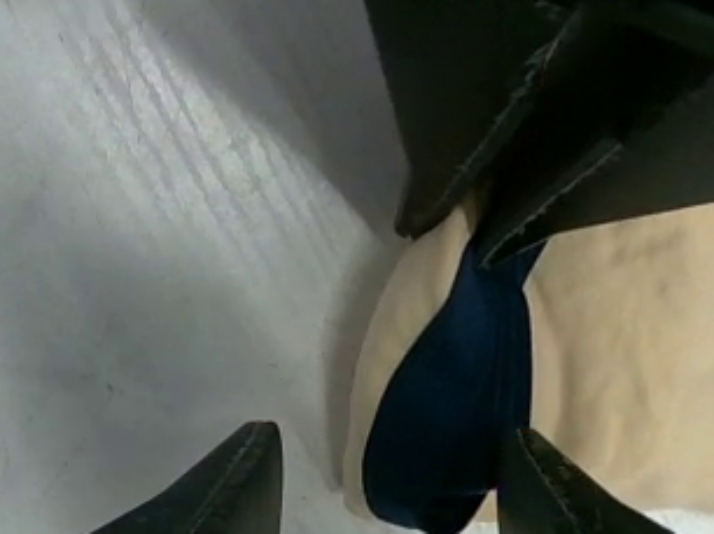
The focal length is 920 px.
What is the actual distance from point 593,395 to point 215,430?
0.233 feet

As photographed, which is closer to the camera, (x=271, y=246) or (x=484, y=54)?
(x=484, y=54)

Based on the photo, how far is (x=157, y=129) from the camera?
152mm

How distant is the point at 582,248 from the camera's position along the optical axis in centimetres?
17.0

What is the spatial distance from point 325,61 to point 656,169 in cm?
7.0

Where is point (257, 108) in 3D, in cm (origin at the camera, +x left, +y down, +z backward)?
(1.7, -2.7, -15.7)

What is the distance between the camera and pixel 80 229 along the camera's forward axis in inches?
5.91

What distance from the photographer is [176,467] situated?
0.160 metres

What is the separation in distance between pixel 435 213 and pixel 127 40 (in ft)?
0.184

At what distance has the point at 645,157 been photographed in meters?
0.108

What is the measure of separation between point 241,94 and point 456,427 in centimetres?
6.7

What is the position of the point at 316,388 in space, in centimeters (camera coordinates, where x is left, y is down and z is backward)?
(0.7, 2.2, -16.7)

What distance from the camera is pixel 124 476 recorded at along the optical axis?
0.517ft

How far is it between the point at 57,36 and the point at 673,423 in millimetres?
130

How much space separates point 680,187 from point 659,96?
0.057ft

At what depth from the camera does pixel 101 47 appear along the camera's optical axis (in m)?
0.148

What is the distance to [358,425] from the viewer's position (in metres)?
0.159

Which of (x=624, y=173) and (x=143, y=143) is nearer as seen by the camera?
(x=624, y=173)

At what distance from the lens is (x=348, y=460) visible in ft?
0.532

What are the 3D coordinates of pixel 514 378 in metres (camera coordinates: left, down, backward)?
(-0.028, 0.020, -0.161)
